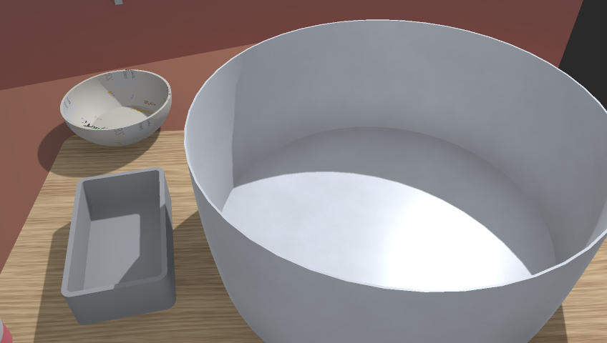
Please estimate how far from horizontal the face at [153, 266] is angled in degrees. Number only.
0
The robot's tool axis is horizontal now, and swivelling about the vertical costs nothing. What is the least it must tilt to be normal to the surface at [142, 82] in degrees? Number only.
18
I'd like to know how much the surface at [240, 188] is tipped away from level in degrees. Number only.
0
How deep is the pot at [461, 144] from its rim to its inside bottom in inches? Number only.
4.0
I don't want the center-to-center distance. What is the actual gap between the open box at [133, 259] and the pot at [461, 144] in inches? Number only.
1.1
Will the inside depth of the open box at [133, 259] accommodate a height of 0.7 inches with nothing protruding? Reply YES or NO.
YES.
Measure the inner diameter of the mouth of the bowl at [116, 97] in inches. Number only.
3.7
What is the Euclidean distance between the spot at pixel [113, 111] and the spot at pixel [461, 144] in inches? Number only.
12.9
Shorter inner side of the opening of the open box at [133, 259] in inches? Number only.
2.2
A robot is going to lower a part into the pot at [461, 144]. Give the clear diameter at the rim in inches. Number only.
10.0
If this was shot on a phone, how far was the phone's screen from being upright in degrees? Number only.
42
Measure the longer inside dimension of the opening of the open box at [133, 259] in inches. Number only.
4.0
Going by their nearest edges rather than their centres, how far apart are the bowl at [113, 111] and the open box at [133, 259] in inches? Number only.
2.1
